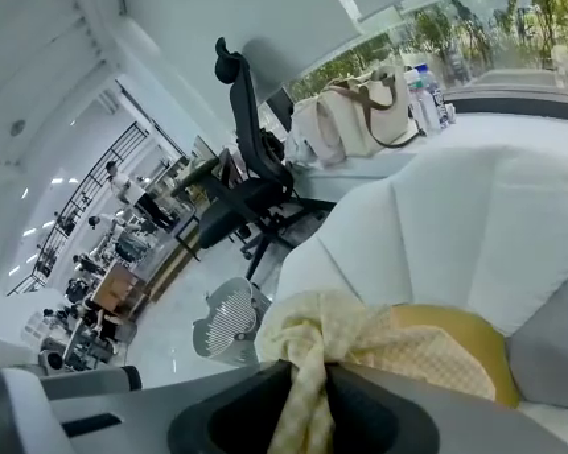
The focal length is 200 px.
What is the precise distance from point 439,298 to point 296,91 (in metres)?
1.324

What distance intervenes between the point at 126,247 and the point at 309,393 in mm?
4944

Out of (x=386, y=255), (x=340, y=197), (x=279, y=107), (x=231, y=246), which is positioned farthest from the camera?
(x=231, y=246)

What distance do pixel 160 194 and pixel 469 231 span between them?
497.2cm

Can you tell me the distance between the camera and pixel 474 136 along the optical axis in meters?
0.401

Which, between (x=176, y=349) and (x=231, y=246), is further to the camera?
(x=231, y=246)

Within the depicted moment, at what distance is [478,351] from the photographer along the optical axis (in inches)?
8.91

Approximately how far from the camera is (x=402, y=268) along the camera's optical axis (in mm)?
436

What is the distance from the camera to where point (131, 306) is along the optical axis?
265.0cm

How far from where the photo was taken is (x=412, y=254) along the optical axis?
421 millimetres

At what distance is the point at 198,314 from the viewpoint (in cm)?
145.6

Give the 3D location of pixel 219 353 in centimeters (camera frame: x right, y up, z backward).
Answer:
(-21.0, -38.3, -53.3)

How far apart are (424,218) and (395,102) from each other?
1.355 feet

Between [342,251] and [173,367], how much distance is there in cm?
153.0

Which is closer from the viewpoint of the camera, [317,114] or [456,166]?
[456,166]

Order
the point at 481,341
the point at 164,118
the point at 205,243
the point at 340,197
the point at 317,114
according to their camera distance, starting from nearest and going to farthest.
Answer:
the point at 481,341 → the point at 317,114 → the point at 205,243 → the point at 340,197 → the point at 164,118

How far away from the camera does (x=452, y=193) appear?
13.29 inches

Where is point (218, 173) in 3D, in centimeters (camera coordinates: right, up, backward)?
(-46.4, 38.6, -141.4)

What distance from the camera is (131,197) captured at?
3.531m

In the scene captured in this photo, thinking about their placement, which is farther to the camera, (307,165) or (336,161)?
(307,165)

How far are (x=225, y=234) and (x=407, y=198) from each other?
2.568 ft

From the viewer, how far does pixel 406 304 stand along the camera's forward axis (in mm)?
412

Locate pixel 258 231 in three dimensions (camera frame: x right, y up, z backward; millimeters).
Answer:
(-183, -31, -1422)
